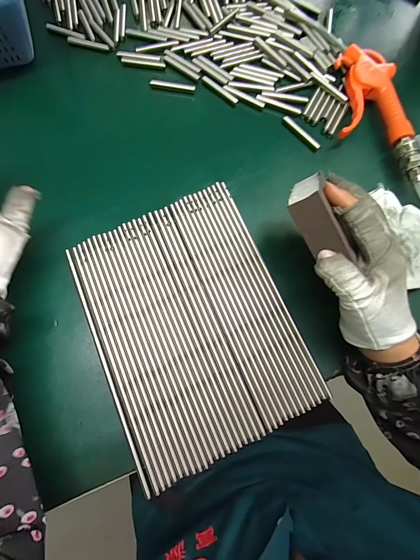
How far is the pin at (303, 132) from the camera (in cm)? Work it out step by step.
Edges: (283, 117), (319, 149)
Actual size ≈ 5.9 cm
Size in pixels = √((319 - 283)² + (149 - 117)²) = 48 px
Focal length ≈ 280 px
Depth = focal length · actual size / size in pixels = 280 · 5.9 / 48 = 34.4 cm
